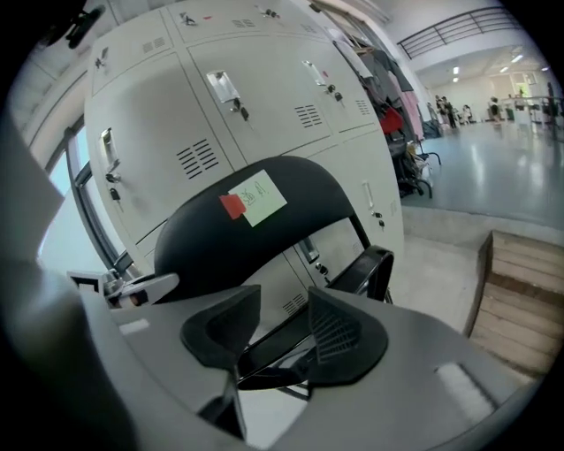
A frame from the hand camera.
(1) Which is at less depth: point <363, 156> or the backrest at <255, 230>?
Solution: Going with the backrest at <255, 230>.
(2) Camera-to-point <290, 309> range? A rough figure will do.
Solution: Maybe 14 inches.
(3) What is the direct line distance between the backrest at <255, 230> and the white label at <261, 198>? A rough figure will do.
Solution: Around 2 inches.
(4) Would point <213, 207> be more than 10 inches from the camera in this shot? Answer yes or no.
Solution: No
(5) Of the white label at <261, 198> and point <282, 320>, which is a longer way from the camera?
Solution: Probably point <282, 320>.
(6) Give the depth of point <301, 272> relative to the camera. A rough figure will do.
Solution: Roughly 14 inches from the viewpoint.
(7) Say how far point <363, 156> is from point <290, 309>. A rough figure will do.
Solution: I'd say 21 inches.
